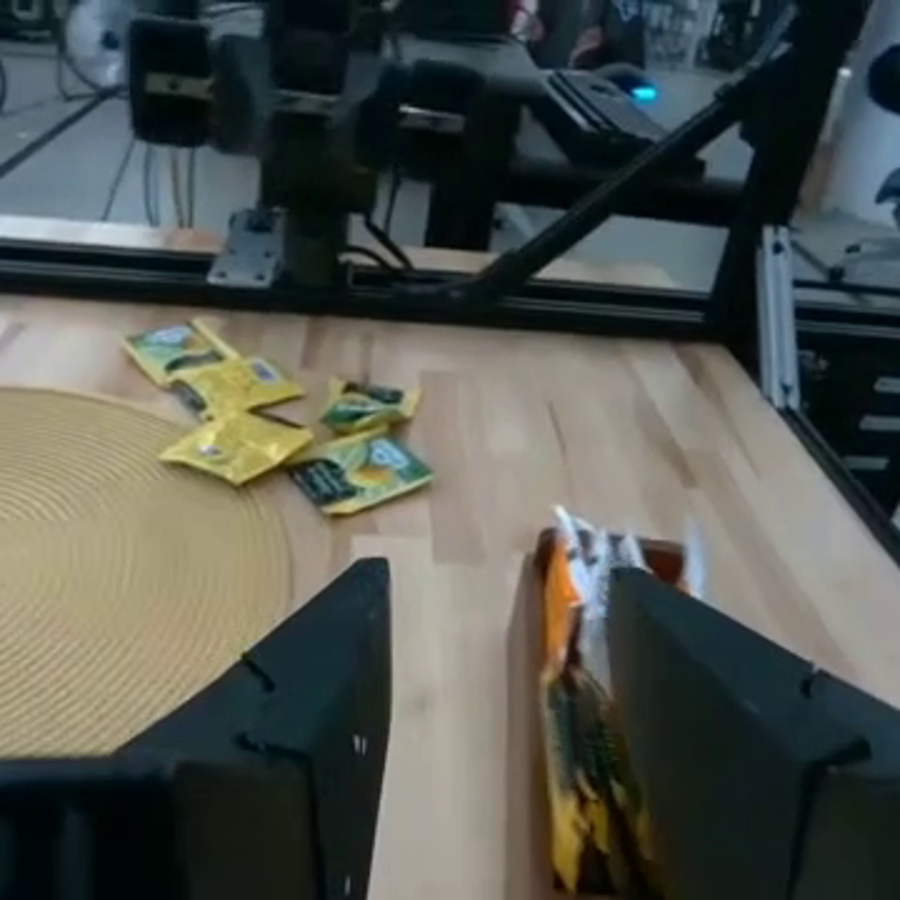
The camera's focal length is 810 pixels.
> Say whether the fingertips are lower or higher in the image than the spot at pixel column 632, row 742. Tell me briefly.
In the image, the fingertips appear higher than the spot at pixel column 632, row 742.
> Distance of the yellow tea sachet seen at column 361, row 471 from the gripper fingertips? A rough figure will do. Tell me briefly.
Approximately 38 cm.
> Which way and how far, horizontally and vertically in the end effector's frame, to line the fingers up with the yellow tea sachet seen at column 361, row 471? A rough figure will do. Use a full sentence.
Move the gripper 6 cm to the left and 12 cm down.
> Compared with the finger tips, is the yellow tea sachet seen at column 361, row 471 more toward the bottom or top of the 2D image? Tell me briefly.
The yellow tea sachet seen at column 361, row 471 is closer to the top edge than the finger tips.
